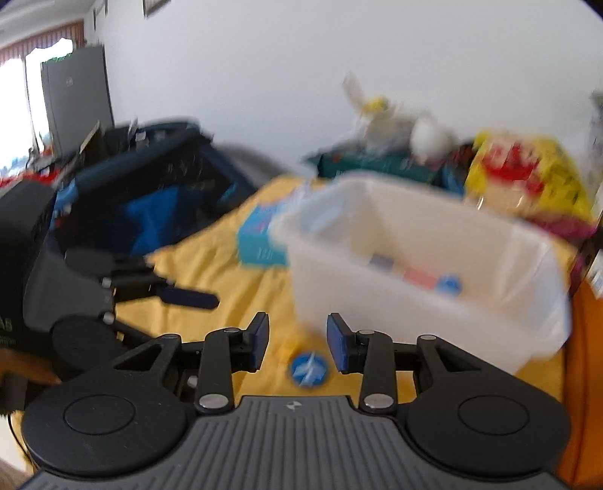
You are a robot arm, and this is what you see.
Tell me: the disc or the bin, which is nearer the camera?
The disc.
Can the hand, opened 5.6 cm, get around the disc?
Yes.
What is the Euclidean distance between the bin located at (426, 260) and the disc located at (308, 369)?
Around 20.0 cm.
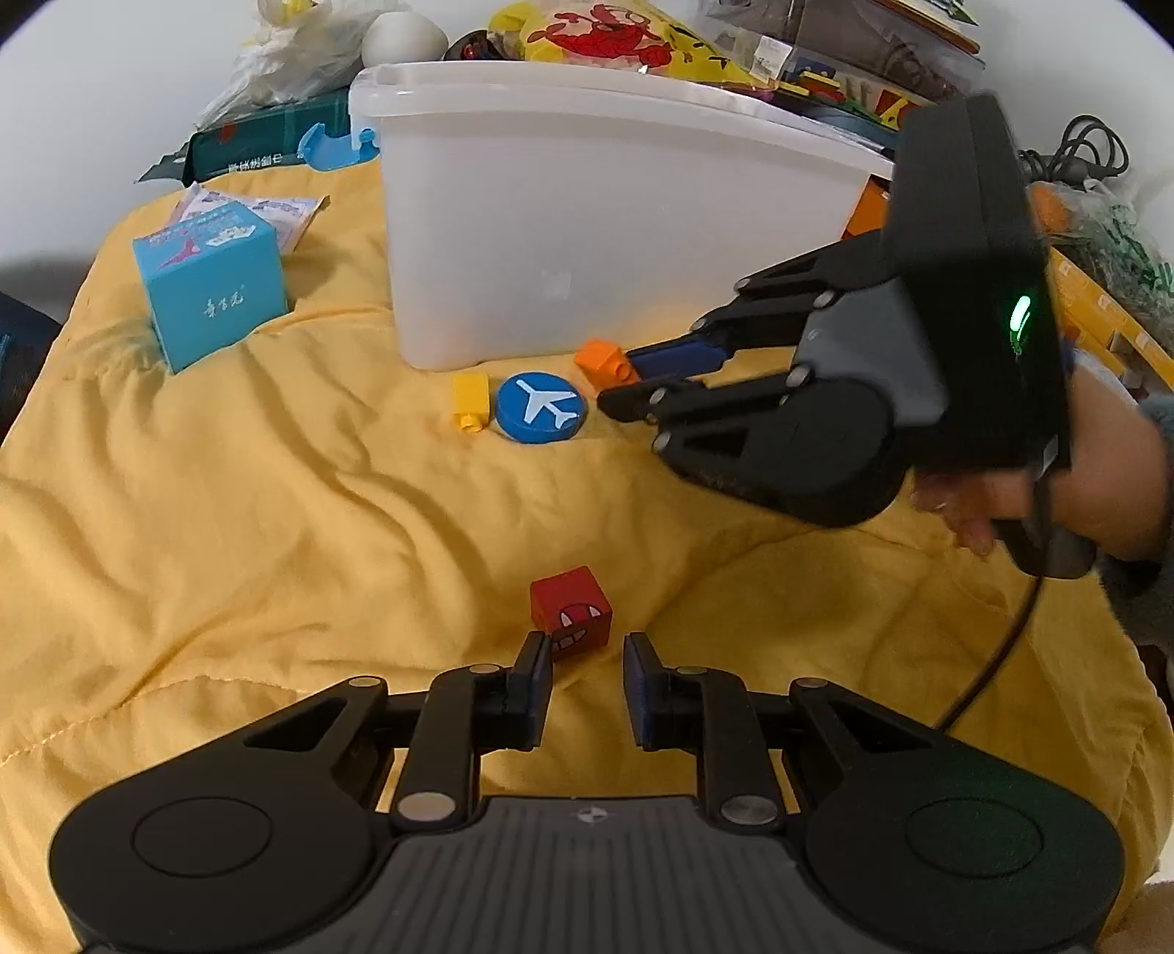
Tell me: the red cube or the blue airplane disc, which is nearer the camera?
The red cube.
Can the hand, opened 2.5 cm, get around the blue airplane disc?
No.
What is the Euclidean distance between the yellow cloth located at (256, 514) and the blue airplane disc located at (540, 409)?
Around 12.6 cm.
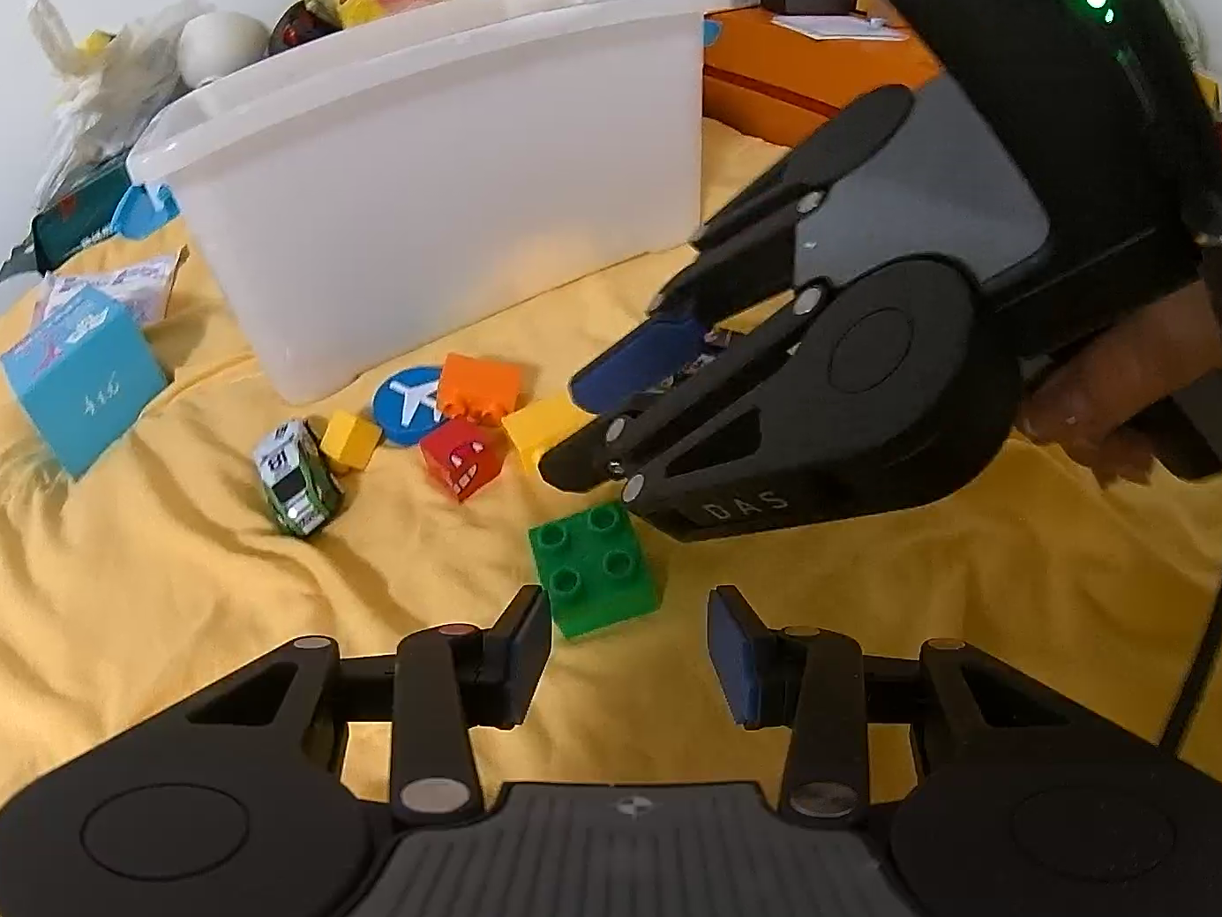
Tell me: the orange box or the light blue carton, which is nearer the camera?
The light blue carton.
Can the hand, opened 7 cm, get around the red block located at (463, 457)?
Yes.
What is the Euclidean distance between the red block located at (463, 457) and the orange box located at (805, 73)?
Around 34.8 cm.
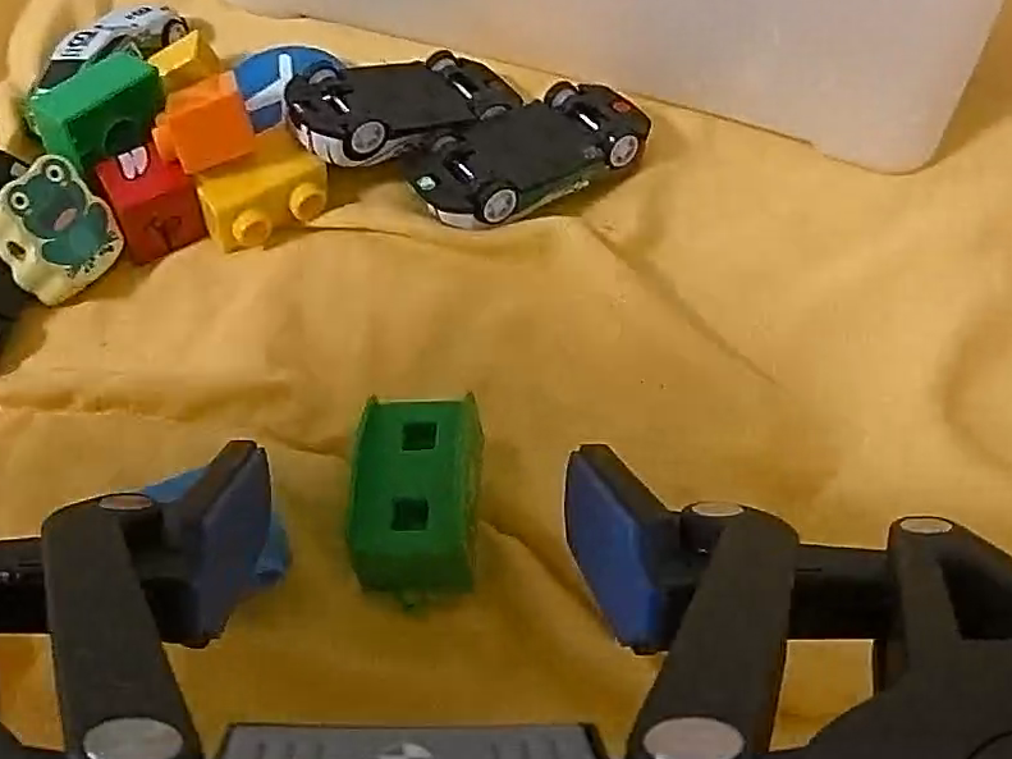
Tell me: the green block or the yellow cloth, which is nearer the camera?
The green block.
Can the hand, opened 5 cm, get around the green block?
Yes.
What is the Euclidean distance between the green block located at (413, 495) and the yellow cloth located at (880, 355)?
Around 11.3 cm.
